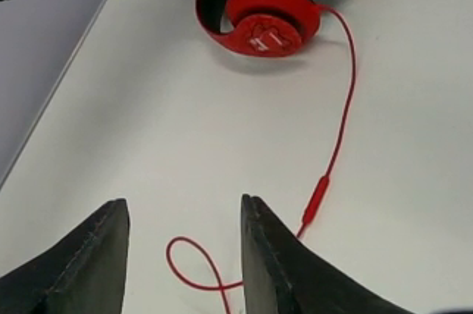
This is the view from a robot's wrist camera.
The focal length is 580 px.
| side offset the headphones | Right: 6.9 centimeters |
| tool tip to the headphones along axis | 32.2 centimeters |
